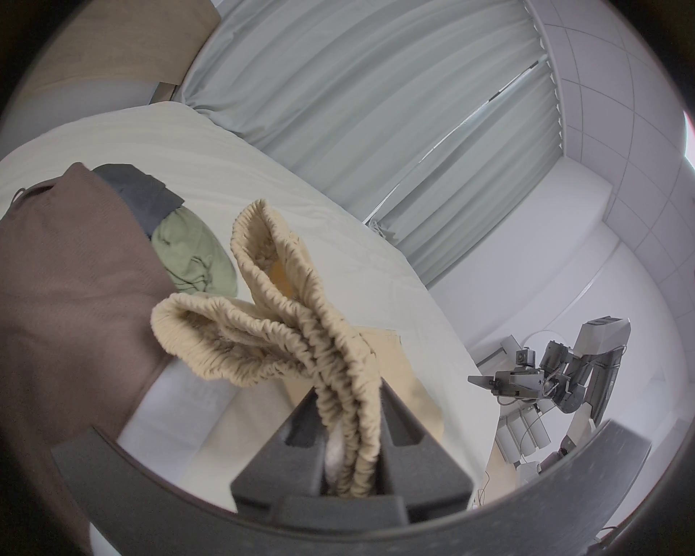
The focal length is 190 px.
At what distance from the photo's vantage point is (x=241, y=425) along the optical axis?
0.133m

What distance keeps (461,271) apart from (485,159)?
1234 mm

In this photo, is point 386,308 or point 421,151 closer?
point 386,308

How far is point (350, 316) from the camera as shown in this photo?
389mm

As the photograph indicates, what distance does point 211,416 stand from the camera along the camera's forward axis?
4.54 inches

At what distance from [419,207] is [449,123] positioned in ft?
2.199

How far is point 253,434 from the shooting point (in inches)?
5.28

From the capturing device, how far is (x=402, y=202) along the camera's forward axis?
1381mm

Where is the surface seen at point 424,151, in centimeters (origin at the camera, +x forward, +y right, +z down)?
(108.1, 53.2, -86.7)

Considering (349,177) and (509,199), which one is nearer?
(349,177)

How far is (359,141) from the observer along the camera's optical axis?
0.957 metres

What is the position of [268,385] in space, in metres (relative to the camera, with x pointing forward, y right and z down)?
(0.183, -0.087, 0.119)

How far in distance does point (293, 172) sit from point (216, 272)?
1038 mm

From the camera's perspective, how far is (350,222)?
41.86 inches

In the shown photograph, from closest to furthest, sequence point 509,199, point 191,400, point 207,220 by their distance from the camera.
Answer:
point 191,400
point 207,220
point 509,199

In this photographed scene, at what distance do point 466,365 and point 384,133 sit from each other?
4.450 ft

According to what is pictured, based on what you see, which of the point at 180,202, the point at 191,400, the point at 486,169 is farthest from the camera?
the point at 486,169

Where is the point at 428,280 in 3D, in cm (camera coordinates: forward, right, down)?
(212.4, 96.4, 2.2)

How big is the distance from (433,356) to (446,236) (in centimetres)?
149.9

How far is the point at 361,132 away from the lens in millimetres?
919

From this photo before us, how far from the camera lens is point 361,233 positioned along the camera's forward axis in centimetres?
105.0

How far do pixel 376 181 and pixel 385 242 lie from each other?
0.478m

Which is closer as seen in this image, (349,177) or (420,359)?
(420,359)
